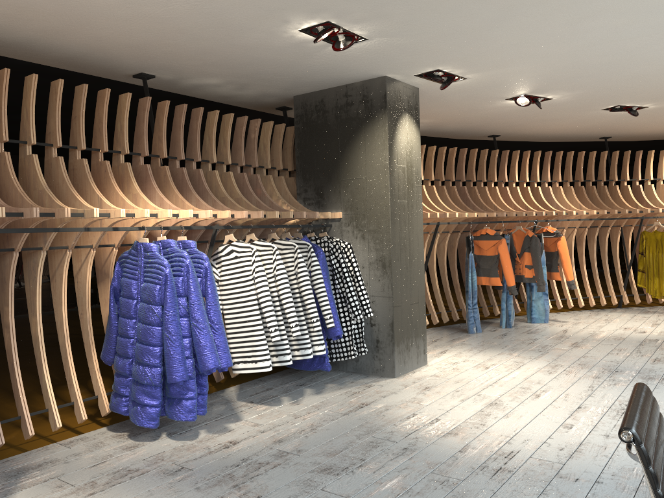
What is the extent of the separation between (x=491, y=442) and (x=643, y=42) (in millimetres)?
3314

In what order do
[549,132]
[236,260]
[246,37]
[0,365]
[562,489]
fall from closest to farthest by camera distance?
[562,489]
[246,37]
[236,260]
[0,365]
[549,132]

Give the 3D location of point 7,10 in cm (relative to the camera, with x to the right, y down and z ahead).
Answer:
(-198, -140, 350)

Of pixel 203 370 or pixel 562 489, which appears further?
pixel 203 370

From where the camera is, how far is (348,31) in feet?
13.3

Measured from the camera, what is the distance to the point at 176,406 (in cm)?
381

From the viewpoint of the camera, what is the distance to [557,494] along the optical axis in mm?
2897

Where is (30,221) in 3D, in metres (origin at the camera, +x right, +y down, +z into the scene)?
(-1.90, -0.11, 3.63)

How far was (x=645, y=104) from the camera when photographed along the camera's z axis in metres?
6.93

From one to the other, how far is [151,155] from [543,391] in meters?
3.78

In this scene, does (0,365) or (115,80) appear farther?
(0,365)

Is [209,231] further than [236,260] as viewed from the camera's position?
Yes

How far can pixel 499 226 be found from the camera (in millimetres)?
8518

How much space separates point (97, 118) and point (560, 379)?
14.5ft

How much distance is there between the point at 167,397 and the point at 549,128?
266 inches

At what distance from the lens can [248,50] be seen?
4.43 meters

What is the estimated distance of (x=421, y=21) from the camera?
3.91 meters

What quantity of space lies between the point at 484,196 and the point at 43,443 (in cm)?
655

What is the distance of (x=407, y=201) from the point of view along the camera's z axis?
18.1 ft

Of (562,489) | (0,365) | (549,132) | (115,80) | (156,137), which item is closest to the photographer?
(562,489)

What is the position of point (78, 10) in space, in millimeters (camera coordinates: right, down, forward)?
(-1563, -1410, 3548)

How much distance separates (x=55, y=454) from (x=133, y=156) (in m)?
2.35

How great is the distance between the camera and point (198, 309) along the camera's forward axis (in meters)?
3.82
